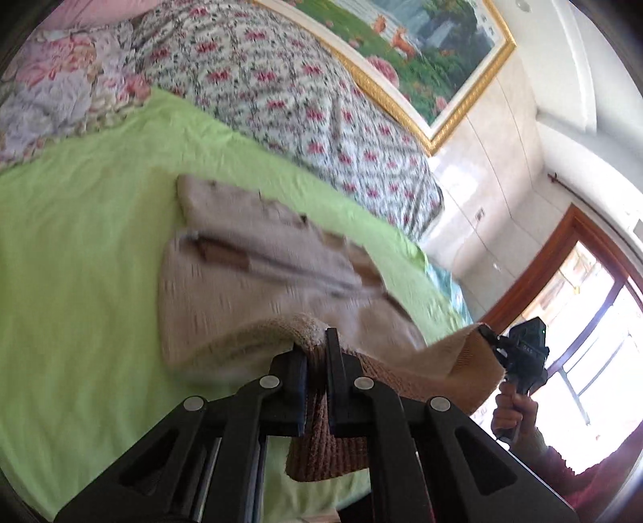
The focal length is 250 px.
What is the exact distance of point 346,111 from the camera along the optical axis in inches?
25.43

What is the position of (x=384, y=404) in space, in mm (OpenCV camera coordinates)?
(21, 42, 67)

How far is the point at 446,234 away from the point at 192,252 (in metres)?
1.783

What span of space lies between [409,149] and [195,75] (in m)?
0.831

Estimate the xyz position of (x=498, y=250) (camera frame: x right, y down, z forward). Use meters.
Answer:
(1.747, -0.184, 1.930)

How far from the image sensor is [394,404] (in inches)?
2.62

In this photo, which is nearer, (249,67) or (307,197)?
(249,67)

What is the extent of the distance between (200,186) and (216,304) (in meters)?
0.265

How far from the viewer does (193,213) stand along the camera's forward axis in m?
0.332

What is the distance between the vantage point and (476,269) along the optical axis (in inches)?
82.66

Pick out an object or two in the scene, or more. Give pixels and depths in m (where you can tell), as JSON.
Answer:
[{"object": "gold-framed painting", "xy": [418, 44]}, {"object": "floral quilt", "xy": [280, 96], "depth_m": 0.533}, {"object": "green sheet", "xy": [89, 258]}]

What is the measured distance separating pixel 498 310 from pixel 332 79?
2242 millimetres

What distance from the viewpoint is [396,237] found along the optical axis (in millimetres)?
1064

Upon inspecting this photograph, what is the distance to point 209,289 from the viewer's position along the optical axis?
0.258 m

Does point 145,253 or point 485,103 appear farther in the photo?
point 485,103

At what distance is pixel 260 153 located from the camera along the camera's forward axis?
24.22 inches

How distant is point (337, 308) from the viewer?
0.408 metres
